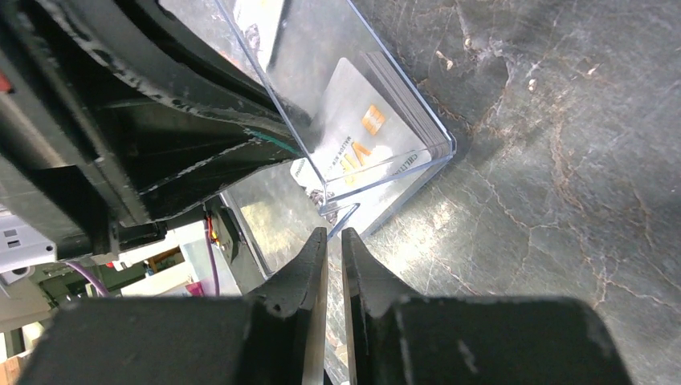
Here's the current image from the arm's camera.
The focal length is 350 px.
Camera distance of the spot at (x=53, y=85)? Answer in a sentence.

The scene depth at the spot at (x=53, y=85) is 3 inches.

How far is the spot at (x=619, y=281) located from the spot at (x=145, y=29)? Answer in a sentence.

The Euclidean distance from the spot at (x=619, y=281) to the spot at (x=145, y=29) measures 6 inches.

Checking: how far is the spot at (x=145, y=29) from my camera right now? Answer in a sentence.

The z-distance from the camera to the spot at (x=145, y=29) is 4 inches.

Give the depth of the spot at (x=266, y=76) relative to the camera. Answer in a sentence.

Measured from the camera, the spot at (x=266, y=76) is 10 inches away.

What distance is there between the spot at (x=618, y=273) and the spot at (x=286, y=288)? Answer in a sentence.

The Euclidean distance from the spot at (x=618, y=273) to the spot at (x=286, y=288) measures 4 inches.

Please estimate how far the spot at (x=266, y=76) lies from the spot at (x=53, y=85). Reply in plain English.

Straight-line distance, the spot at (x=266, y=76) to the spot at (x=53, y=85): 7 inches.

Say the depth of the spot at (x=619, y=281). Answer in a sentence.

The spot at (x=619, y=281) has a depth from the camera of 4 inches.

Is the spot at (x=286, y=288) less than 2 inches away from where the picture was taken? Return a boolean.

False

